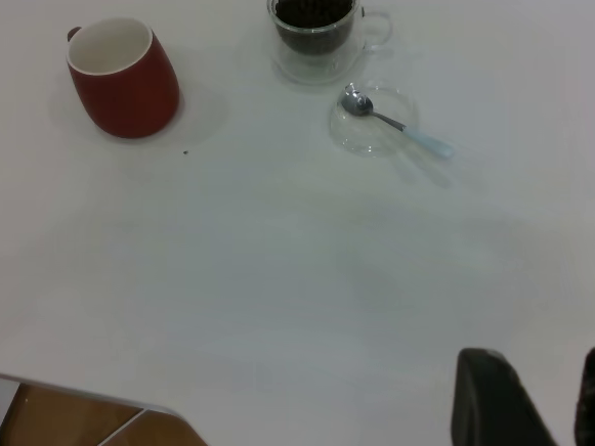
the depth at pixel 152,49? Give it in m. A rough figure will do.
0.56 m.
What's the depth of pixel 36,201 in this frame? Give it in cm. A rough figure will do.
About 58 cm.
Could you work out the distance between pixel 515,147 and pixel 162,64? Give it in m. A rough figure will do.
Best guess: 0.33 m.
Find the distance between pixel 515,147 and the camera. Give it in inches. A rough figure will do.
Estimated at 22 in.
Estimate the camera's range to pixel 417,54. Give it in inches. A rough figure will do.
I'd say 25 in.
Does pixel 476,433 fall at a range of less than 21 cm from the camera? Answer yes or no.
Yes
